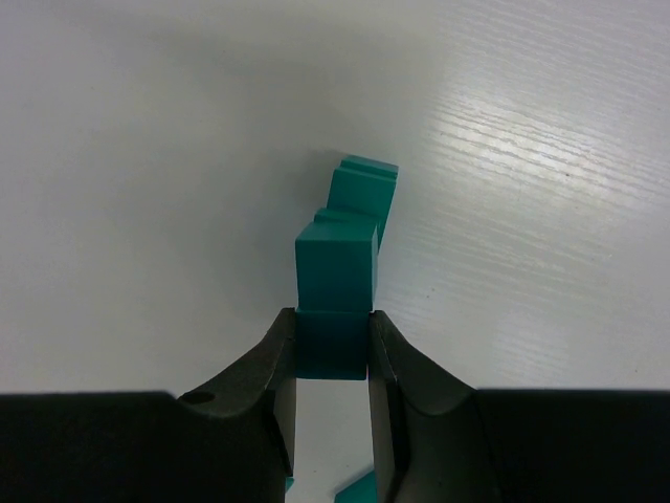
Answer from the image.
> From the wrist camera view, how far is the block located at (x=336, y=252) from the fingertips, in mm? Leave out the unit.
29
